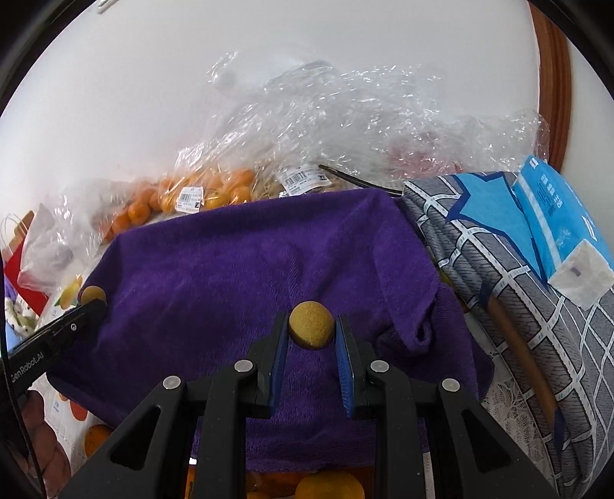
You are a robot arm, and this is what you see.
In three-dimensional space, how far apart are the spot at (x=272, y=275) and the spot at (x=500, y=259) (inches)? Tell me briefly. Answer: Looks like 6.8 in.
Less than 4 in between the lens and the spot at (x=272, y=275)? Return a boolean. Answer: false
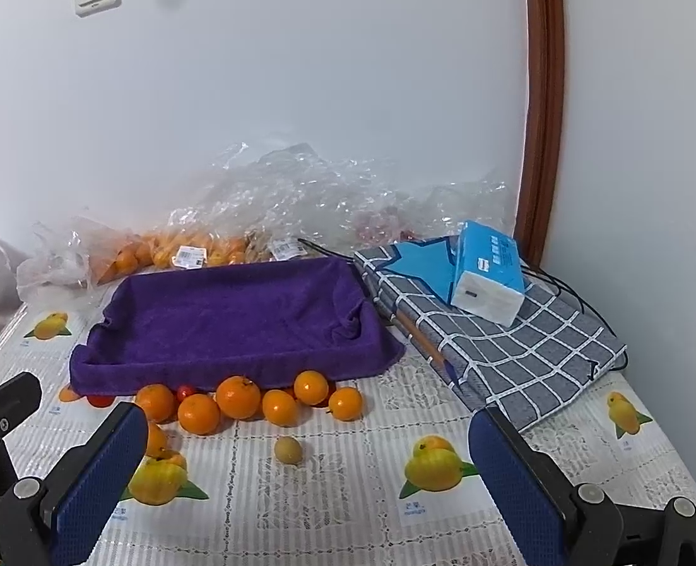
In three-dimensional space, how far apart are the spot at (x=419, y=518) and the spot at (x=508, y=31) (inches)? Tell me briefly. Answer: Looks like 30.4 in.
Less than 50 in between the lens and the spot at (x=197, y=96)? Return a boolean. Answer: true
